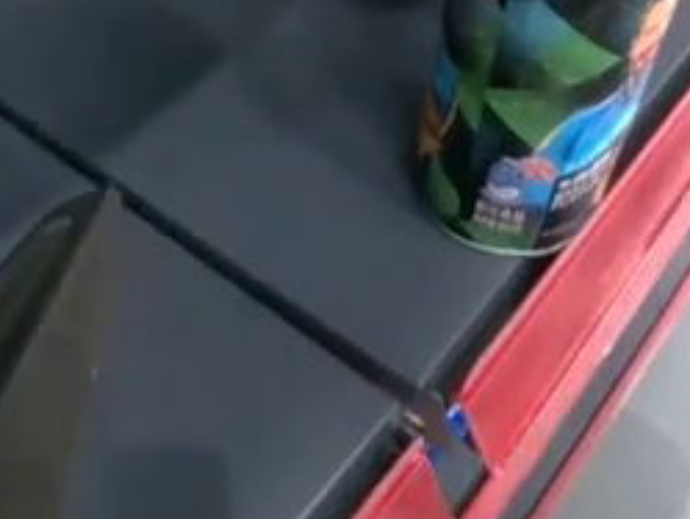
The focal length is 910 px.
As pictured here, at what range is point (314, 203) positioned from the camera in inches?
12.12

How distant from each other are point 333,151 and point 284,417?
0.335 feet

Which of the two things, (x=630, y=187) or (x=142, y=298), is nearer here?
(x=142, y=298)

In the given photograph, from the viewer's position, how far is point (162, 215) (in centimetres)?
30.5

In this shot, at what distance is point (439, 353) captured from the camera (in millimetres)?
274

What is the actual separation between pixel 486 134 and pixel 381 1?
0.126m

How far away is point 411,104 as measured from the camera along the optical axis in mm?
336

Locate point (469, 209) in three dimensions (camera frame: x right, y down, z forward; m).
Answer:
(0.040, -0.015, 0.291)

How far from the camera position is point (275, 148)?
0.322m

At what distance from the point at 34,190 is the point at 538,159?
0.539ft

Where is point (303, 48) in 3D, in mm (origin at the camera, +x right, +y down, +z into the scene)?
(-15, -79, 351)

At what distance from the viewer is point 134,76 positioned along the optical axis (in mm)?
341

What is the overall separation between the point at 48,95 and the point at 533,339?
19.0cm

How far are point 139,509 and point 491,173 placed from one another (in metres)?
0.137

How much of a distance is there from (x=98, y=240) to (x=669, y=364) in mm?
1310

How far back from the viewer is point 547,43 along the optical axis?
0.234m

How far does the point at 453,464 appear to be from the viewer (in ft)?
0.920

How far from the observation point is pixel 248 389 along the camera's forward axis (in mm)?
268

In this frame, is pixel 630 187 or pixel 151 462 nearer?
pixel 151 462

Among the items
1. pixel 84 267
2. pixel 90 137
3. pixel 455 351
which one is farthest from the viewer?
pixel 90 137

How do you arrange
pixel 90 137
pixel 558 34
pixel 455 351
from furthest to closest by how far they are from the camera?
pixel 90 137 > pixel 455 351 > pixel 558 34

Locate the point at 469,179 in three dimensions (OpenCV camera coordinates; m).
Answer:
(0.039, -0.024, 0.282)

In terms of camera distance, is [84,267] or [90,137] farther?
[90,137]
